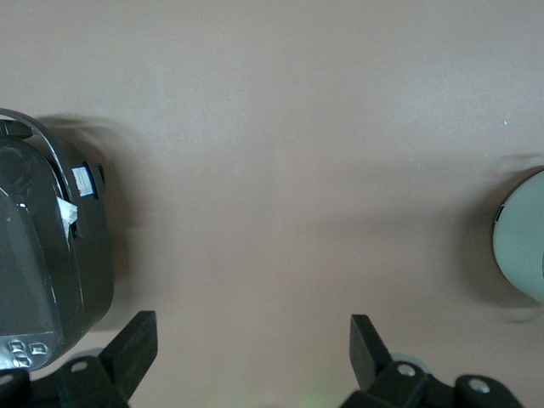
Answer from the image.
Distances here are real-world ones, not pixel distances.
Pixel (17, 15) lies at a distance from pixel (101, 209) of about 13.9 in.
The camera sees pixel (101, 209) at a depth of 21.8 in.
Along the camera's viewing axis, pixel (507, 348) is 25.4 in out.
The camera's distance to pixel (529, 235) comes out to 19.7 in.
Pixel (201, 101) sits 22.5 in from the camera.
